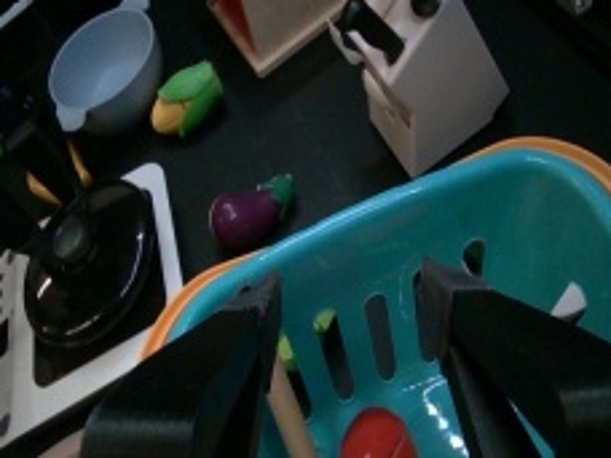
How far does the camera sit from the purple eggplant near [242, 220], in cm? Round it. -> I'd say 38 centimeters.
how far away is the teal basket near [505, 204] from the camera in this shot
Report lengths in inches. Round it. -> About 10 inches from the camera.
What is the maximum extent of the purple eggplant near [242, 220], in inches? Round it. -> Around 3 inches, longest side.
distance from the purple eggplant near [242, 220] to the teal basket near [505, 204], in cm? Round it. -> I'd say 22 centimeters.
